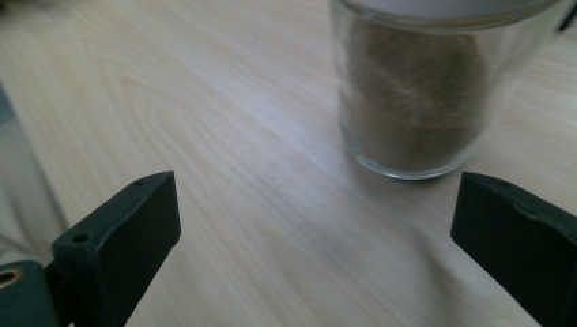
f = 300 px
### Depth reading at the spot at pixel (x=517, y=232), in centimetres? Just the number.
7.3

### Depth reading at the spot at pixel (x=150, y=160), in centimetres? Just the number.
18.8

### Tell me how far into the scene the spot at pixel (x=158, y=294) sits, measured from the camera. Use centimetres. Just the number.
14.3

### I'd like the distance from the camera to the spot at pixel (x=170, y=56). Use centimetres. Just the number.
24.3

